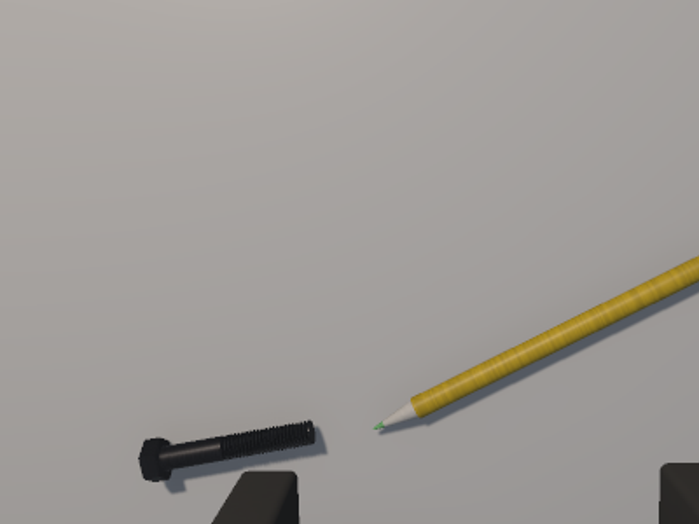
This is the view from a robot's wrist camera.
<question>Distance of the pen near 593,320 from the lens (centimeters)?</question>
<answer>I'd say 21.6 cm.</answer>
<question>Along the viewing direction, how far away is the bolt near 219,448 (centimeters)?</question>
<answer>I'd say 23.4 cm.</answer>
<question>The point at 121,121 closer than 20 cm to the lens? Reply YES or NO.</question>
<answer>NO.</answer>
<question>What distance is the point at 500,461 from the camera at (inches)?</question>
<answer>Depth: 9.1 in.</answer>
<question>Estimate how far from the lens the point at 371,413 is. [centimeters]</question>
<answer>23.6 cm, roughly.</answer>
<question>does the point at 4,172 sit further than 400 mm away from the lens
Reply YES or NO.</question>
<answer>NO.</answer>
